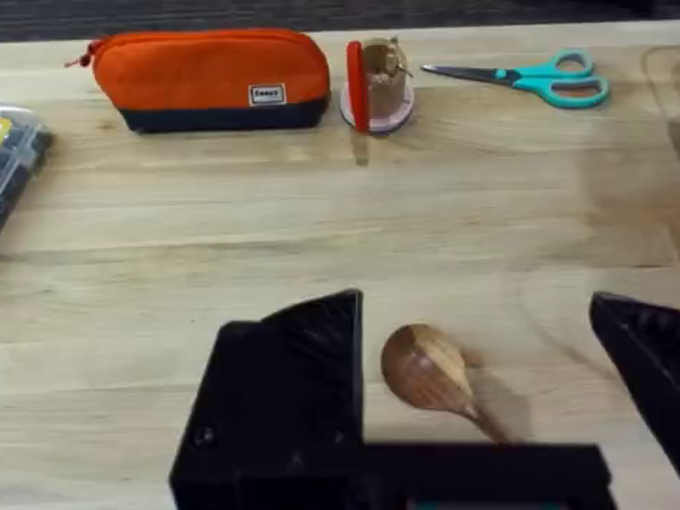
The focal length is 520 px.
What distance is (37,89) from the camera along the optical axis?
1.970 ft

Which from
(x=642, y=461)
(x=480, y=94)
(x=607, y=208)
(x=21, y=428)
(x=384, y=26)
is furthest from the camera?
(x=384, y=26)

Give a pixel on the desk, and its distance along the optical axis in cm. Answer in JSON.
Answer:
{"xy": [339, 213], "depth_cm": 53.1}

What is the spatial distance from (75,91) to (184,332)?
31.8 centimetres

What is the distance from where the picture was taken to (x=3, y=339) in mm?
493

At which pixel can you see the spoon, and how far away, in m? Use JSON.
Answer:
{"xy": [434, 377], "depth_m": 0.459}

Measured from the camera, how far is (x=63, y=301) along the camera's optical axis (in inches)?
19.90

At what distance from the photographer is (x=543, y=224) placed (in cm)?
51.8

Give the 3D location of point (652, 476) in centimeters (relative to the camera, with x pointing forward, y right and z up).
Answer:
(42.9, 26.8, -19.0)

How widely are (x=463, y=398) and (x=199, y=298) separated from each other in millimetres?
264

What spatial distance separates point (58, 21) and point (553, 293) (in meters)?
1.940

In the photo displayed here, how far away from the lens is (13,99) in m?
0.596

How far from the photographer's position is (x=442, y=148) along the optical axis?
0.556m

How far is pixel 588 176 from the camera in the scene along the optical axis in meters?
0.538

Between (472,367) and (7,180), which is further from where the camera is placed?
(7,180)

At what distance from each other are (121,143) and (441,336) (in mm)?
395

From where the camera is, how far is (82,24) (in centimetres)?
179.8

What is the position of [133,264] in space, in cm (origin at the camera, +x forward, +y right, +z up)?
(51.7, -20.2, -0.9)

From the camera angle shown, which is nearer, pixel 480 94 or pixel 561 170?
pixel 561 170
